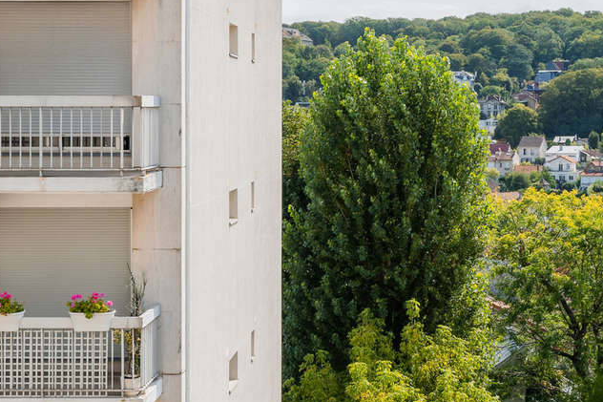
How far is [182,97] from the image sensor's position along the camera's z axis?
11411 millimetres

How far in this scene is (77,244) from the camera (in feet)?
39.0

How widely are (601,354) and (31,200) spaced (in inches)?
986

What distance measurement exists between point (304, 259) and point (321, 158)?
2.91 m

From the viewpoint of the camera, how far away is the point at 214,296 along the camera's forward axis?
538 inches

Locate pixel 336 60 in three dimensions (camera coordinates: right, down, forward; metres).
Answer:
(0.98, -3.94, 27.97)

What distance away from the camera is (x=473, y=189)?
26.7 m

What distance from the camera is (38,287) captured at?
1196 cm

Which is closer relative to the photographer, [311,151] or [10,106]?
[10,106]

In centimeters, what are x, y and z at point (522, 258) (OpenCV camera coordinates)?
(755, 196, 3384)

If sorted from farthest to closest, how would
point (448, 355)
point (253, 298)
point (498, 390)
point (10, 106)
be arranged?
point (498, 390) > point (448, 355) > point (253, 298) > point (10, 106)

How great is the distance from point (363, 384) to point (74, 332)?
38.6 ft

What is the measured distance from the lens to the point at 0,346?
36.7 ft

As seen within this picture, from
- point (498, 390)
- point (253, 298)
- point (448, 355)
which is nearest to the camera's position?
point (253, 298)

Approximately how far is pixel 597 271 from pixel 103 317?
24947 millimetres

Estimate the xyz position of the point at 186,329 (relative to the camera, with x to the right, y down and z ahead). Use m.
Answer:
(-1.34, 1.51, 11.89)

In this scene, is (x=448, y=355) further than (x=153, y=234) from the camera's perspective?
Yes

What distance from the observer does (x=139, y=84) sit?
11.4 m

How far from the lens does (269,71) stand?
18827 millimetres

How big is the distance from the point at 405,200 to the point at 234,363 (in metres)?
11.3

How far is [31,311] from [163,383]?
177 cm

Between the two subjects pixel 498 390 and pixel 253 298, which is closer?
pixel 253 298

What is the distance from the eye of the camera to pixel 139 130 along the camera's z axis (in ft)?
36.0
